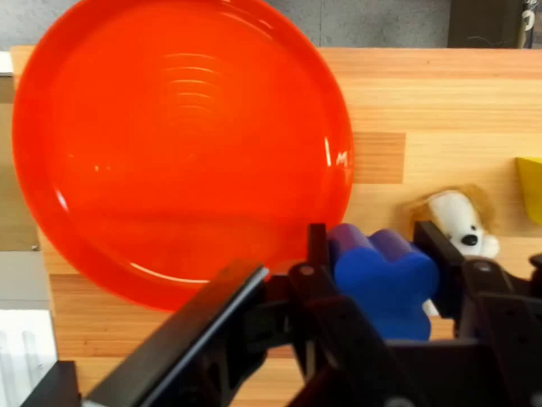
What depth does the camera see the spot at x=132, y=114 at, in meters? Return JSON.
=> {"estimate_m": 0.249}
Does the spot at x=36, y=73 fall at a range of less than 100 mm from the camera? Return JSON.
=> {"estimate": false}
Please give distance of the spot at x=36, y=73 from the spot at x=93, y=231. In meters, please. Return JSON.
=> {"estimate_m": 0.095}
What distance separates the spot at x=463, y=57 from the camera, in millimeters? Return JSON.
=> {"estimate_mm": 226}
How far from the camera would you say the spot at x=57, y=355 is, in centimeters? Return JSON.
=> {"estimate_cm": 31.6}
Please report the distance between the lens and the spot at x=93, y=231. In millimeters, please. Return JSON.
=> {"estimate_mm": 269}
